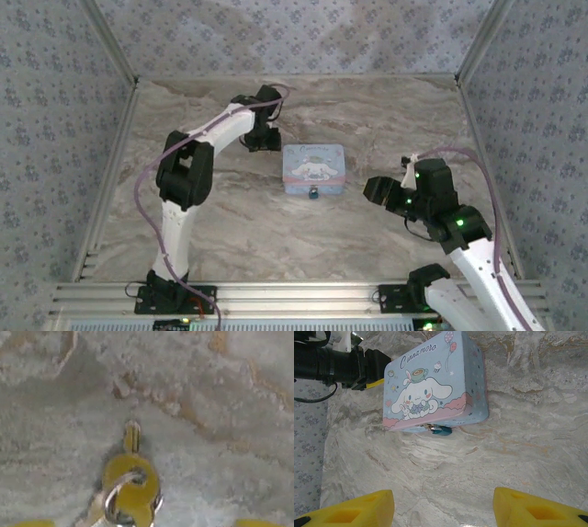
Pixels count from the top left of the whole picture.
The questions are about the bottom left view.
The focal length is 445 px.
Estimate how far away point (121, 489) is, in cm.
11.3
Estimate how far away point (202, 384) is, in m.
0.110
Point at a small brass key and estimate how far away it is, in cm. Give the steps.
Pixel: (130, 488)
Edges: (100, 479), (157, 510)
Apparent size = sqrt((157 - 100)^2 + (510 - 479)^2) = 65 px
True size ≈ 1.7 cm
Distance = focal length * true size / apparent size = 445 * 1.7 / 65 = 11.6 cm
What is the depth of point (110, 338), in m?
0.106
